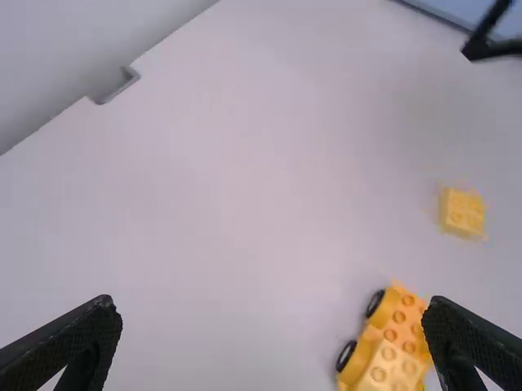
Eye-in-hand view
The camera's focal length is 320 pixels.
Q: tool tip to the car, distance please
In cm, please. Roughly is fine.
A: 19
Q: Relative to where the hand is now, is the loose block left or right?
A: right
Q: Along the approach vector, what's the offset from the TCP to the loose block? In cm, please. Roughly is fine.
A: 19
